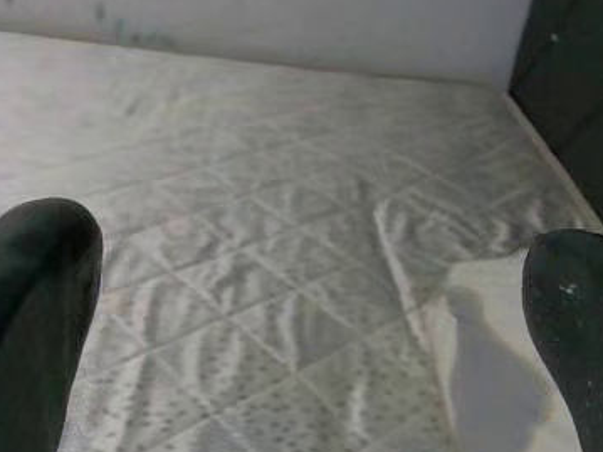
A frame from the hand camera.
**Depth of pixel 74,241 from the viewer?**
Depth: 9.1 centimeters.

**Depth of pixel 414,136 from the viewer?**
Depth: 113.1 centimeters.

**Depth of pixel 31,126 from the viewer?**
Depth: 98.8 centimeters.

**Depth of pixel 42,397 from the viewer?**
Depth: 8.1 centimeters.

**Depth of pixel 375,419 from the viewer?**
Depth: 61.7 centimeters.

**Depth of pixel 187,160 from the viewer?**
Depth: 96.6 centimeters.

